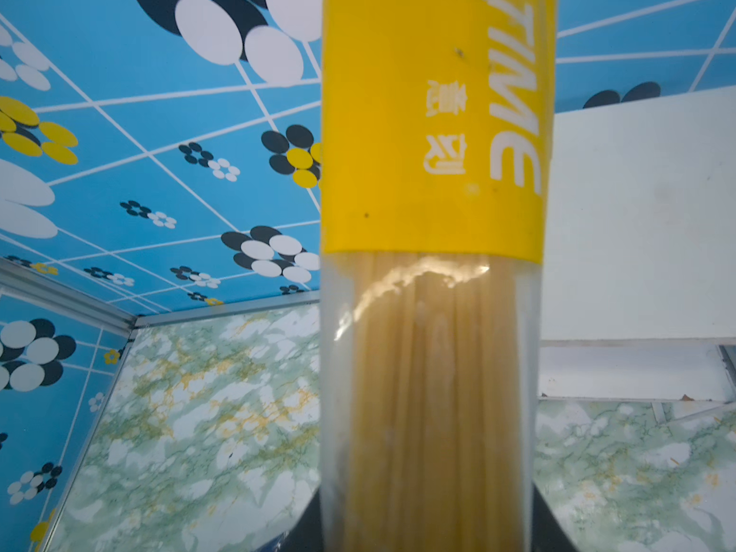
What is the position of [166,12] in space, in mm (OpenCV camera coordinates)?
(-180, -226, 321)

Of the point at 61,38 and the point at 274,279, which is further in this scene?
the point at 274,279

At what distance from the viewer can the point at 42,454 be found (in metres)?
0.735

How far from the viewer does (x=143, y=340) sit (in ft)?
2.646

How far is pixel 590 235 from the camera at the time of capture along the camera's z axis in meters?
0.199

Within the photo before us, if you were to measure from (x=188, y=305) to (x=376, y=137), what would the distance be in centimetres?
87.6

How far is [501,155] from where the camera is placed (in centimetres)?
5.7

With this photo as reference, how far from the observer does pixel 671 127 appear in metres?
0.212

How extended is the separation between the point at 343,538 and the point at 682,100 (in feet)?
1.166

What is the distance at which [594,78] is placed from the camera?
30.6cm

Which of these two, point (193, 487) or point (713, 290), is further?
point (193, 487)

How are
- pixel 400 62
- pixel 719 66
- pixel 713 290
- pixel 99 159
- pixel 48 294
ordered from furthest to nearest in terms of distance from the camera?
pixel 48 294, pixel 99 159, pixel 719 66, pixel 713 290, pixel 400 62

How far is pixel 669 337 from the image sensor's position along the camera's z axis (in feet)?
0.513

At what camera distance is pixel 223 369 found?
0.691 m

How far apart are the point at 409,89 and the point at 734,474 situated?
58.2cm

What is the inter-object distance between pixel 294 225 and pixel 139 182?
0.210 m

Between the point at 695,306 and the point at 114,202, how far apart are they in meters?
0.693

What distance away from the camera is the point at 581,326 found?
0.177m

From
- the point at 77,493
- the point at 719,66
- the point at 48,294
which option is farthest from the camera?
the point at 48,294

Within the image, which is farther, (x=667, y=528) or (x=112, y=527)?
(x=112, y=527)

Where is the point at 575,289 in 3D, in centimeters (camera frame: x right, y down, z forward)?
(13.5, 0.8, 18.8)

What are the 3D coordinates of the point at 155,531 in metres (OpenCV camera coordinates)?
(-0.334, 0.384, 0.590)

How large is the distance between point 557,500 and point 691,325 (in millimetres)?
351
